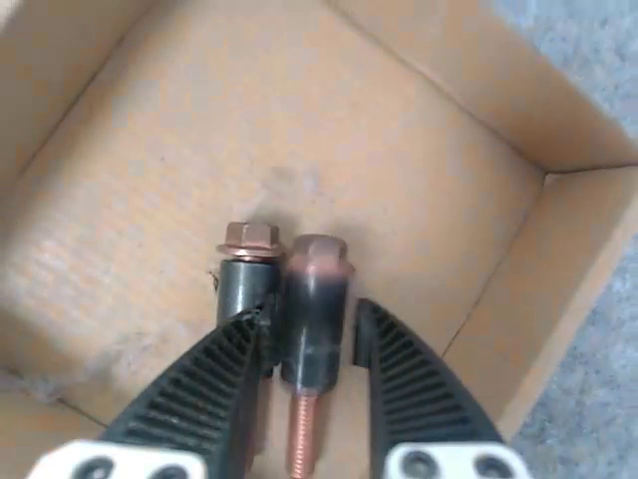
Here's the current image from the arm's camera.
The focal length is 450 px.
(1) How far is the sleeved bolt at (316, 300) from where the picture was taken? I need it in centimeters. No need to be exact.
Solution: 12 centimeters.
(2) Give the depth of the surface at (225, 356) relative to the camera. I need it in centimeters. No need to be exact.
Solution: 10 centimeters.
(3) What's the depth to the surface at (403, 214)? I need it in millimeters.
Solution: 163 millimeters.
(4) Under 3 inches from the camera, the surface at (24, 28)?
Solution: No.
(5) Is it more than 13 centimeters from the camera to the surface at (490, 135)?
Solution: Yes.
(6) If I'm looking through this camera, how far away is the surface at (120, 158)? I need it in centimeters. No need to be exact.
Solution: 15 centimeters.
